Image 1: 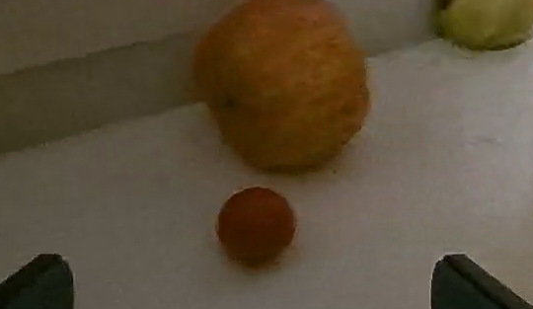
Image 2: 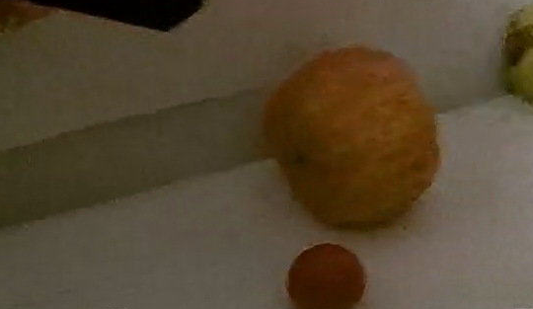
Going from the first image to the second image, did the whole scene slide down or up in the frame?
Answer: down
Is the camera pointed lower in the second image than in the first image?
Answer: no
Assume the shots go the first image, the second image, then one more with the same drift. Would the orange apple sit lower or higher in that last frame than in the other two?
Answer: lower
